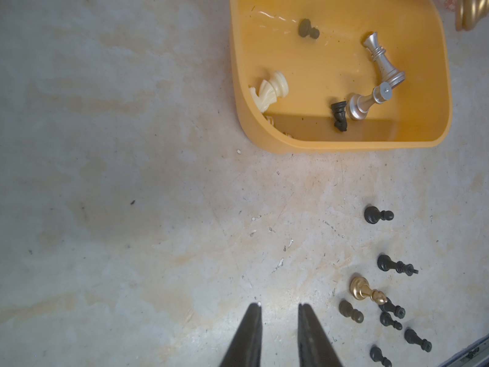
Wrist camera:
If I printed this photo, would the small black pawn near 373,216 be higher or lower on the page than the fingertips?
higher
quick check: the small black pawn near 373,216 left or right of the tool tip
right
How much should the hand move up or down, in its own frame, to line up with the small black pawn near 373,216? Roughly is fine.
5cm down
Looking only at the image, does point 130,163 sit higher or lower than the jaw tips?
higher
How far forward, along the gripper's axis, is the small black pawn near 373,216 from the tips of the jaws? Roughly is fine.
15cm
